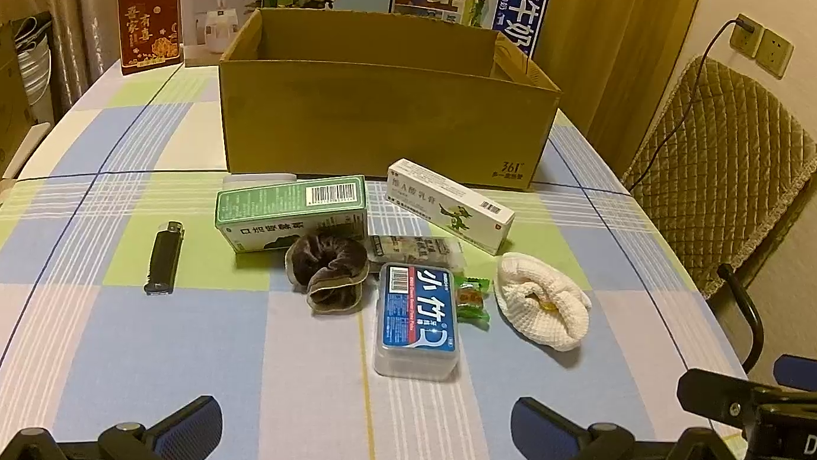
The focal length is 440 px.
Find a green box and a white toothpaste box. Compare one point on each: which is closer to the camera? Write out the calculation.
Green box: pixel (258, 217), depth ≈ 31.1 cm
White toothpaste box: pixel (453, 206), depth ≈ 39.0 cm
Depths: 31.1 < 39.0
Answer: green box
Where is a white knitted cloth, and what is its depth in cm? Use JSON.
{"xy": [542, 303], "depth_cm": 31.2}
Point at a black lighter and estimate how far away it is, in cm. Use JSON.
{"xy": [166, 249], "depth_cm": 34.7}
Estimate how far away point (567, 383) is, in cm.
30.6
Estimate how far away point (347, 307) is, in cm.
32.6
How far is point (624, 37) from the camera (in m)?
0.747
